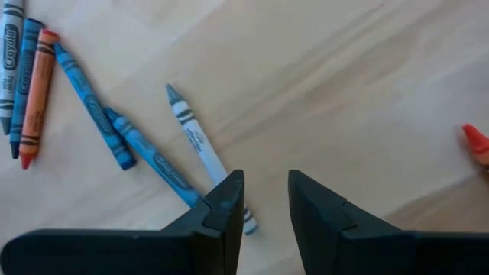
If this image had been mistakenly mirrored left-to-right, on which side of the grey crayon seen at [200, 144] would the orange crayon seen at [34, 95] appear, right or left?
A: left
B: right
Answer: B
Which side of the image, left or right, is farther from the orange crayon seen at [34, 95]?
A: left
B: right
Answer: B
